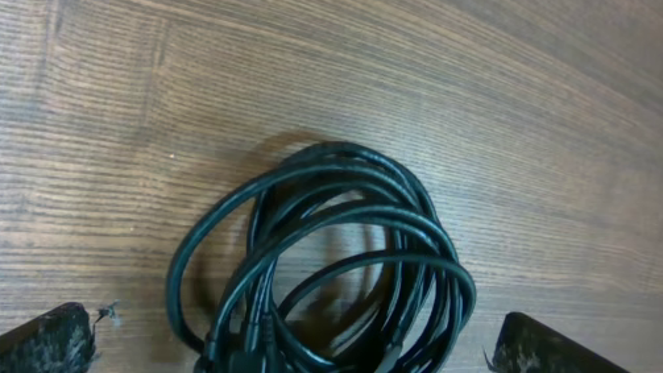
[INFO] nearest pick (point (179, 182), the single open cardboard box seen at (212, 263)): No single open cardboard box in view
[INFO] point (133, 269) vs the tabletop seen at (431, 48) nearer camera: Point (133, 269)
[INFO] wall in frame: NO
